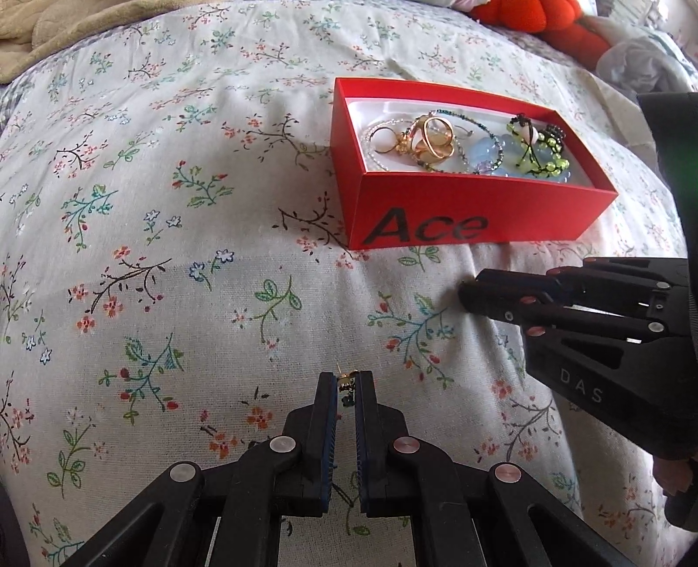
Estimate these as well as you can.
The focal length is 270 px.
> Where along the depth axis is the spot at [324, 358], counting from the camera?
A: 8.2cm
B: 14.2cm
B
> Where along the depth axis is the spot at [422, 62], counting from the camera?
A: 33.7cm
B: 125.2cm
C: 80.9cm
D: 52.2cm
A
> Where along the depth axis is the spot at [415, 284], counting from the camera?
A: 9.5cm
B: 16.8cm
B
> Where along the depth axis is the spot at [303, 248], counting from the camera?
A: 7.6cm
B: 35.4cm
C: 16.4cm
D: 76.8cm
C
